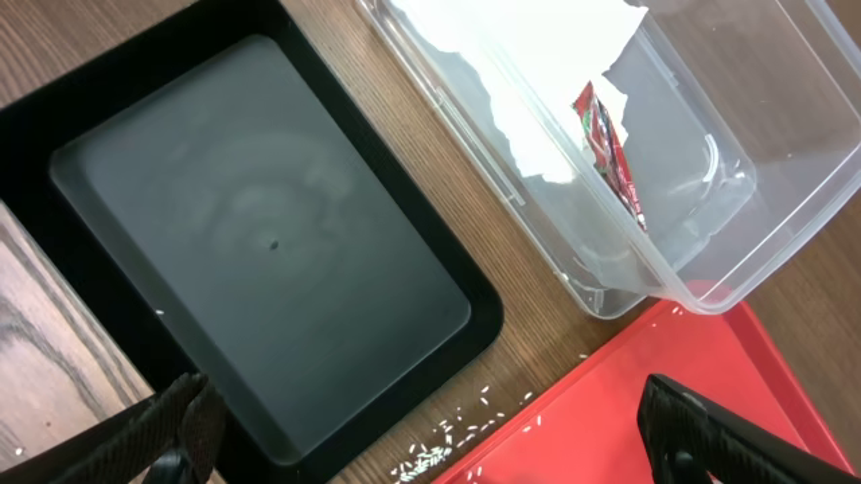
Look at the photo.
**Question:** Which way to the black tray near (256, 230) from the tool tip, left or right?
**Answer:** left

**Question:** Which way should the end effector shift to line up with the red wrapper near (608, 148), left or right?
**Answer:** right

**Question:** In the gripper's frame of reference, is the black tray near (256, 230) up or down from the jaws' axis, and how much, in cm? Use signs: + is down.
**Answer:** 4.8

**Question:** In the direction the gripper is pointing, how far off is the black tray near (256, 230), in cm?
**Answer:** 19.2

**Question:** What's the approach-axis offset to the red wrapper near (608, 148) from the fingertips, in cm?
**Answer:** 20.2

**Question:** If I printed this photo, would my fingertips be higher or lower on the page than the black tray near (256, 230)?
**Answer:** lower

